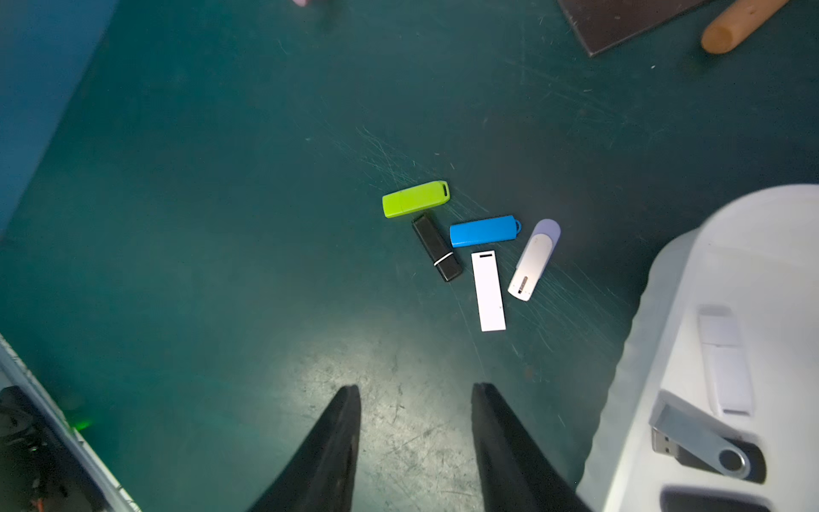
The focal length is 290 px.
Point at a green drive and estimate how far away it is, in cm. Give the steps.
Pixel: (416, 199)
Edges: (383, 208), (449, 189)
Size in pixels = √((449 - 383)² + (208 - 189)²) = 69 px
Real size ≈ 5.9 cm
Depth = focal length · real size / size in pixels = 290 · 5.9 / 69 = 24.8 cm
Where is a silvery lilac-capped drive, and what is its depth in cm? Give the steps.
Pixel: (534, 260)
Edges: (516, 297), (553, 220)
Size in pixels = √((553 - 516)² + (297 - 220)²) = 85 px
Real size ≈ 6.2 cm
Depth = focal length · real size / size in pixels = 290 · 6.2 / 85 = 21.2 cm
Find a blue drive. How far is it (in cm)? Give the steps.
Pixel: (484, 231)
Edges: (450, 236), (520, 226)
Size in pixels = √((520 - 450)² + (236 - 226)²) = 71 px
Real size ≈ 5.5 cm
Depth = focal length · real size / size in pixels = 290 · 5.5 / 71 = 22.5 cm
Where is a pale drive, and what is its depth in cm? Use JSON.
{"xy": [724, 359], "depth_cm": 18.4}
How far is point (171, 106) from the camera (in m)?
0.347
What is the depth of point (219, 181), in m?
0.311
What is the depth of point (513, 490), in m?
0.062
